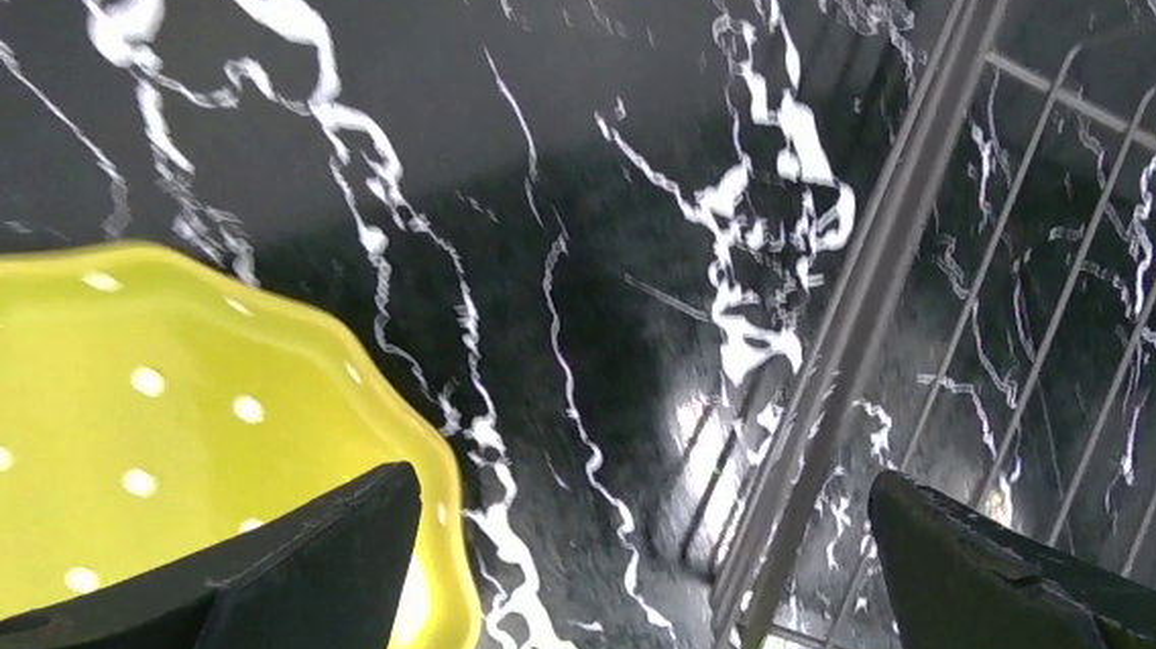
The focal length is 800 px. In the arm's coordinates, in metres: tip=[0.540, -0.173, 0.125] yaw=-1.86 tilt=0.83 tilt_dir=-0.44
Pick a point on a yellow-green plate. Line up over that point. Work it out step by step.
Yellow-green plate: at (184, 405)
Where the gripper would land: (591, 427)
Gap right in the picture: about -0.120 m
Gap up in the picture: about 0.007 m
Picture right, in the arm's axes = (cos(yaw), sin(yaw)) = (cos(-1.86), sin(-1.86)) = (-0.285, -0.958)
Picture up, in the arm's axes = (-sin(yaw), cos(yaw)) = (0.958, -0.285)
Move = gap right * picture right + gap up * picture up = -0.120 * (-0.285, -0.958) + 0.007 * (0.958, -0.285) = (0.041, 0.113) m
New position = tip + move = (0.540, -0.173) + (0.041, 0.113) = (0.581, -0.060) m
Length of the move = sqrt(0.041^2 + 0.113^2) = 0.120 m
Lined up to begin with (within 0.02 m)? 0.120 >= 0.02, so no
